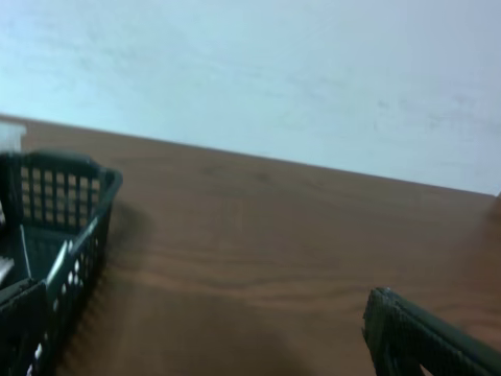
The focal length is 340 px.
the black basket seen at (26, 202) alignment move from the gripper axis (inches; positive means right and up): [-7.2, -3.4]
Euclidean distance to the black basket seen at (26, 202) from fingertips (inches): 12.2
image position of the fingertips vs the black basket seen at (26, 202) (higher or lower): lower
